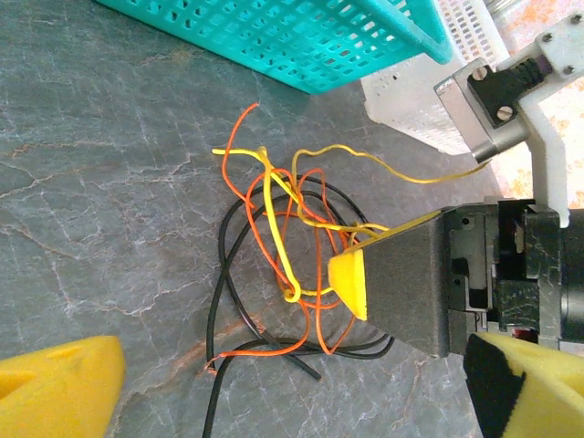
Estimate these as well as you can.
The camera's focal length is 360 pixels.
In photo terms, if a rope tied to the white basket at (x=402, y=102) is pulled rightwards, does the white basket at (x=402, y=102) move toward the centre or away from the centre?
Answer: away from the centre
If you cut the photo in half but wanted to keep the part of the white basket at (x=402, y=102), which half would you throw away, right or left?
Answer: left
